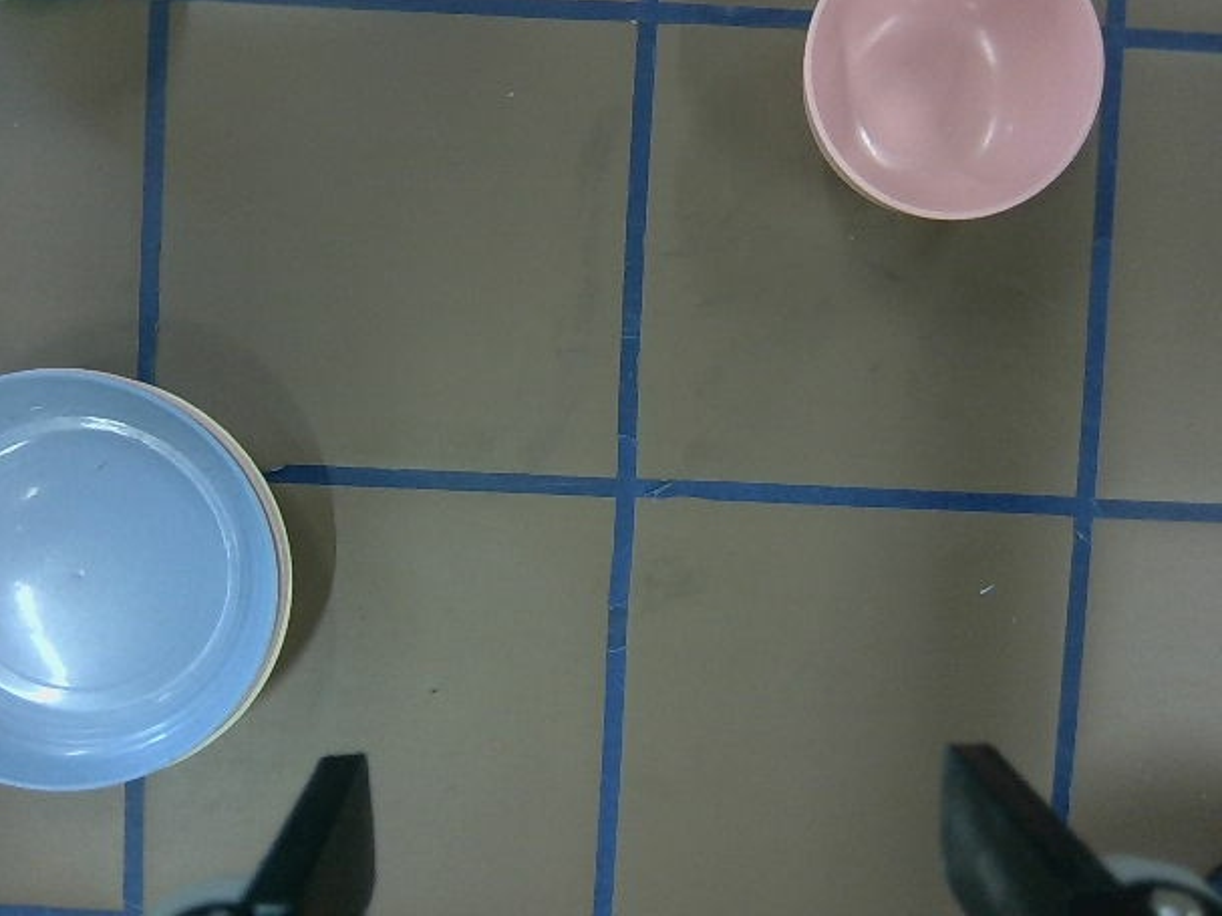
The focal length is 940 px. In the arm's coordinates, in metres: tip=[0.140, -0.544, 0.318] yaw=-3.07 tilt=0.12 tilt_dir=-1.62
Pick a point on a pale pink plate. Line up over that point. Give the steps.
Pale pink plate: at (955, 61)
Going straight down, the gripper lands at: (599, 553)
Gap right in the image ≈ 0.182 m
Gap up in the image ≈ 0.242 m
Image right, in the arm's axes = (cos(yaw), sin(yaw)) = (cos(-3.07), sin(-3.07)) = (-0.997, -0.072)
Image up, in the arm's axes = (-sin(yaw), cos(yaw)) = (0.072, -0.997)
Move = gap right · image right + gap up · image up = 0.182 · (-0.997, -0.072) + 0.242 · (0.072, -0.997) = (-0.164, -0.254) m
Goal = tip + move = (0.140, -0.544) + (-0.164, -0.254) = (-0.024, -0.798) m
Distance to move = √((-0.164)² + (-0.254)²) = 0.302 m
Lined up already (within 0.02 m)? 0.302 ≥ 0.02, so no
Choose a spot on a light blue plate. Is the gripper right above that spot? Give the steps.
Light blue plate: at (105, 548)
Going straight down, the gripper lands at: (599, 553)
Gap right in the image ≈ -0.248 m
Gap up in the image ≈ 0.010 m
Image right, in the arm's axes = (cos(yaw), sin(yaw)) = (cos(-3.07), sin(-3.07)) = (-0.997, -0.072)
Image up, in the arm's axes = (-sin(yaw), cos(yaw)) = (0.072, -0.997)
Move = gap right · image right + gap up · image up = -0.248 · (-0.997, -0.072) + 0.010 · (0.072, -0.997) = (0.248, 0.008) m
Goal = tip + move = (0.140, -0.544) + (0.248, 0.008) = (0.388, -0.536) m
Distance to move = √(0.248² + 0.008²) = 0.248 m
Lined up (within 0.02 m)? 0.248 ≥ 0.02, so no
